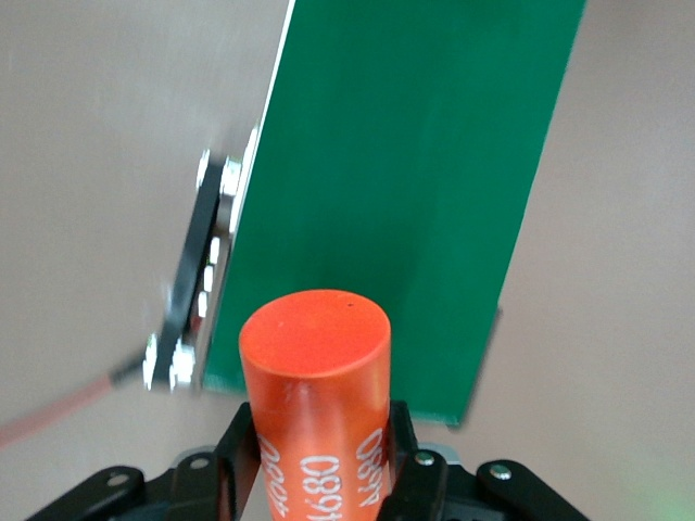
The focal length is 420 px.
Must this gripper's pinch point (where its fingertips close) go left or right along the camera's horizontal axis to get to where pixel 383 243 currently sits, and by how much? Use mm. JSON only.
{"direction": "right", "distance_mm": 27}

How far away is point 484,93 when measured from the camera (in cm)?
21.8

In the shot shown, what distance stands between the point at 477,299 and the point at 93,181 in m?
0.235

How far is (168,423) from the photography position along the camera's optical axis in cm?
28.0

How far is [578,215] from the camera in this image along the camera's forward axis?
0.325m

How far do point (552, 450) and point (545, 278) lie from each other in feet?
0.485

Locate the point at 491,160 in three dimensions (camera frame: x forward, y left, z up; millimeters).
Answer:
(224, -75, 56)

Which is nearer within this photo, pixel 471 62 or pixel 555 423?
pixel 471 62

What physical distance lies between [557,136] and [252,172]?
9.27 inches

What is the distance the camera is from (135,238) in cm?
25.9

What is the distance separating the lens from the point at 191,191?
262 mm

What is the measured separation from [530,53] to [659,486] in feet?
1.303

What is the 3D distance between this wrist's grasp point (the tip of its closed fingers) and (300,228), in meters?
0.094

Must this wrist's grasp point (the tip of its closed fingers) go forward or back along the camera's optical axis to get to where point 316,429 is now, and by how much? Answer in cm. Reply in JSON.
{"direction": "back", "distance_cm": 4.3}

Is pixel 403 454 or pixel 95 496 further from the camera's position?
pixel 403 454

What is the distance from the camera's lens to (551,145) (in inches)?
12.29

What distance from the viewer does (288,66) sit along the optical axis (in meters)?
0.198

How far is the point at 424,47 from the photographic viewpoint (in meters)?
0.209

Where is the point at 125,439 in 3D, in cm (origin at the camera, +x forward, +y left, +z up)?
(27.6, 14.9, -11.5)

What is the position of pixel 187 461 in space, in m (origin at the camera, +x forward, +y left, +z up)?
(0.115, 0.045, -0.054)

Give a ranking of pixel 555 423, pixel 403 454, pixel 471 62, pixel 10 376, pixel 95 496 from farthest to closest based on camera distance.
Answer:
pixel 555 423
pixel 10 376
pixel 471 62
pixel 403 454
pixel 95 496

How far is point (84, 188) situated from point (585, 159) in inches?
13.71

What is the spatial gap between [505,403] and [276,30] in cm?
31.5

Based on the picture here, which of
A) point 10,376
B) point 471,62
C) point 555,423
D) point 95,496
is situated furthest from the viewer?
point 555,423

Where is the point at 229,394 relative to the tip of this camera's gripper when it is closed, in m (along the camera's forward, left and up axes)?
(0.122, 0.072, -0.026)

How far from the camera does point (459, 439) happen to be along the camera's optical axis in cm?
32.9

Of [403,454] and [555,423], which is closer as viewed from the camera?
[403,454]
